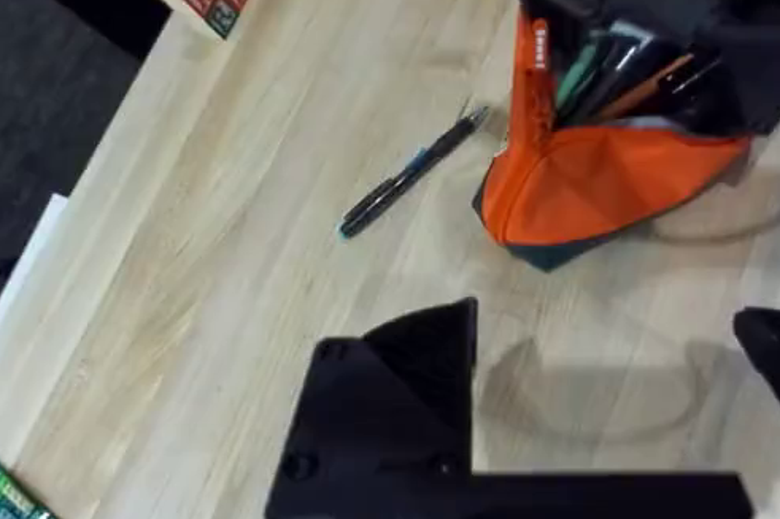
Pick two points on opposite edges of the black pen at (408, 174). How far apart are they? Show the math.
Actual span ≈ 14.7 cm
Edges: (340, 234), (486, 106)
Span in pixels = √((486 - 340)² + (234 - 106)²) = 194 px
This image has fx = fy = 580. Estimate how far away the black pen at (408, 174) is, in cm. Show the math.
Distance = focal length · actual span / span in pixels = 580 · 14.7 / 194 = 43.9 cm
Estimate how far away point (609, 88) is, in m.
0.370
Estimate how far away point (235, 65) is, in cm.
50.8
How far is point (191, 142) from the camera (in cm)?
49.8
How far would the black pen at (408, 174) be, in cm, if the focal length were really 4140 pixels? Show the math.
Distance = focal length · actual span / span in pixels = 4140 · 14.7 / 194 = 313.7 cm
